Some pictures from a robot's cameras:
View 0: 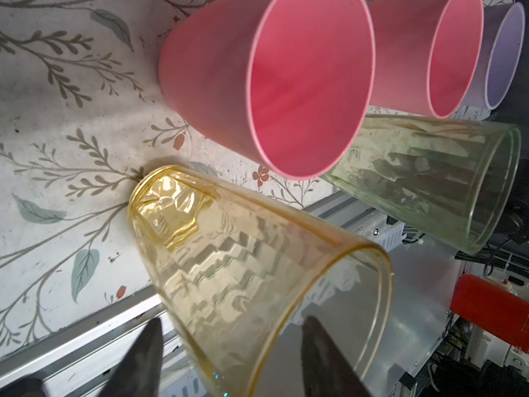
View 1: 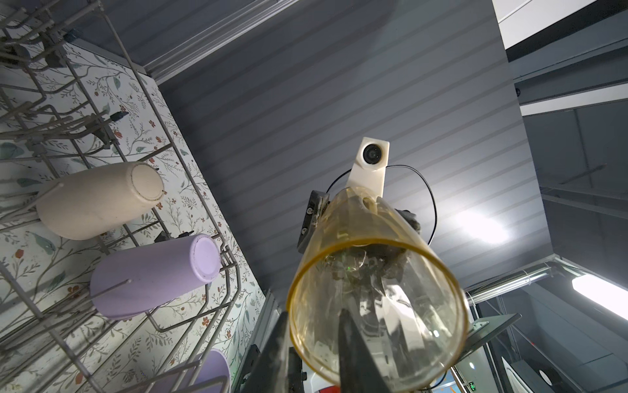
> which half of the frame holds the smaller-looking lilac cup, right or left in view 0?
right
